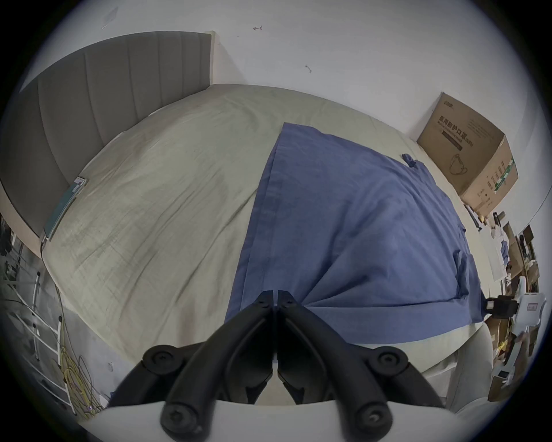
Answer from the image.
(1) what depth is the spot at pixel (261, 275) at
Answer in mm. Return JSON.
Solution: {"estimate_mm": 154}
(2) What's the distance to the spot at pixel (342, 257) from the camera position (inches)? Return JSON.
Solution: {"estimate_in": 6.9}
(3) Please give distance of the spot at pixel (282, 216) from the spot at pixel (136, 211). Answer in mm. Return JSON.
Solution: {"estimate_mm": 203}
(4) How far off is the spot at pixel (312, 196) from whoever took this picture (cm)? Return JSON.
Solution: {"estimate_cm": 23.1}
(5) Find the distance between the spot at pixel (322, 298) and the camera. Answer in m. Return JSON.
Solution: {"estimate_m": 0.148}
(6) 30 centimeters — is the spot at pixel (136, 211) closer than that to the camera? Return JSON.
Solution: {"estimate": true}
